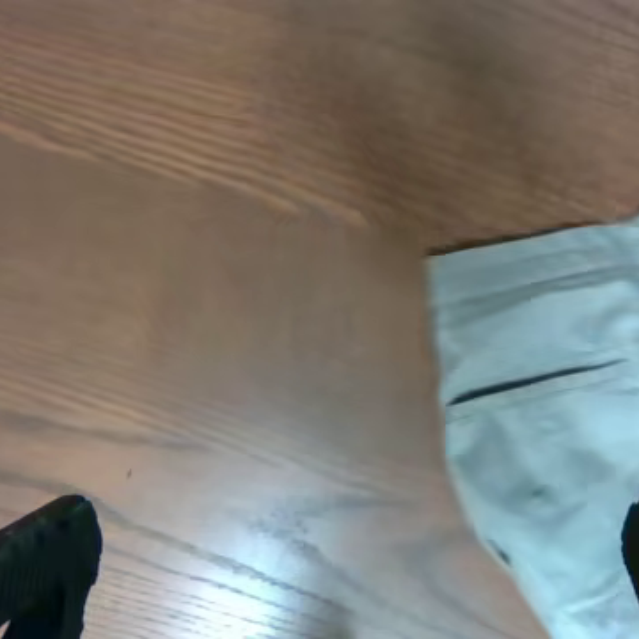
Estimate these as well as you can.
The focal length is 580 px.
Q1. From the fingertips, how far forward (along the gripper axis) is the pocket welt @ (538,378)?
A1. 28 centimeters

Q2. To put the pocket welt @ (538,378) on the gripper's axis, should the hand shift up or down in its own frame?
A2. Down

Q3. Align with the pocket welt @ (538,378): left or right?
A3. Right

